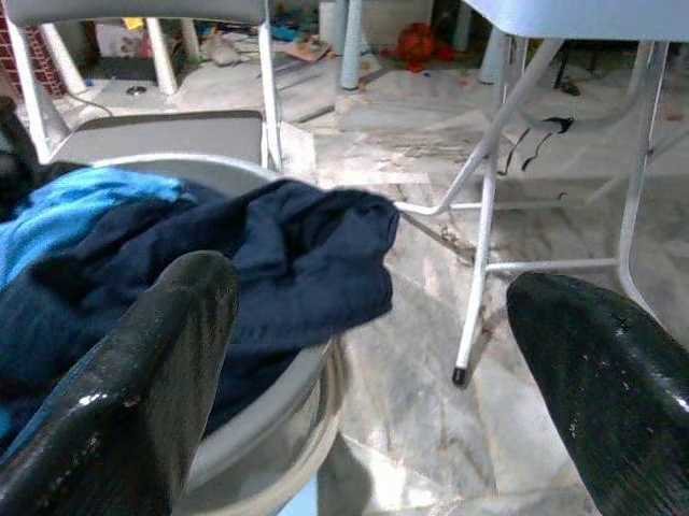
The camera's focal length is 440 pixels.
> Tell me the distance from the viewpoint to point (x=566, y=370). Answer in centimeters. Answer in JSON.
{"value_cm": 8.0}
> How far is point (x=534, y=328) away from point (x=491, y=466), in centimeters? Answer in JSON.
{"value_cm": 85.9}
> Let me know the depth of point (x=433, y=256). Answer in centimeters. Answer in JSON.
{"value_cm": 121.6}
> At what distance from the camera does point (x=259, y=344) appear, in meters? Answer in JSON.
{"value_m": 0.251}
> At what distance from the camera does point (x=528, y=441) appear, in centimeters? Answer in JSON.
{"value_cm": 86.3}
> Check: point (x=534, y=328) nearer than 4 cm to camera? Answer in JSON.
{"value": false}
